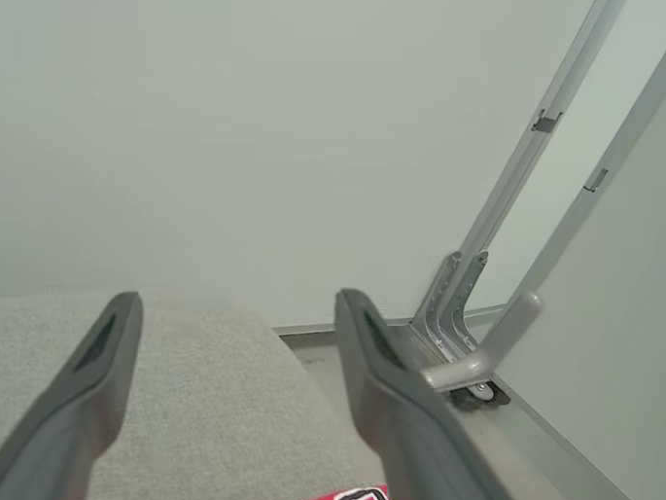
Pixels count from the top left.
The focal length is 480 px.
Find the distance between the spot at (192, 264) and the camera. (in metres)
0.62
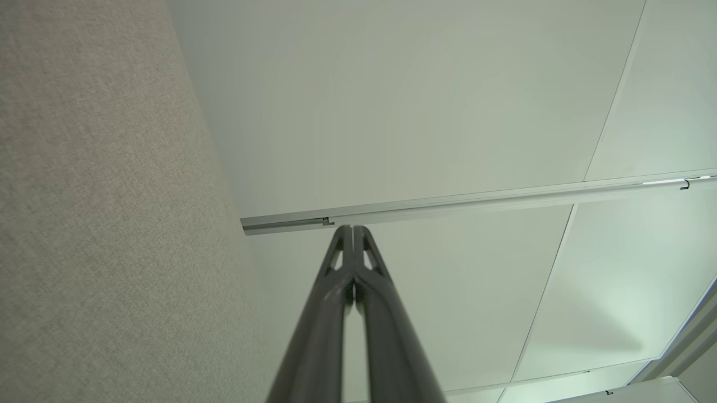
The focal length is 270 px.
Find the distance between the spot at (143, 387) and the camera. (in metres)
0.18
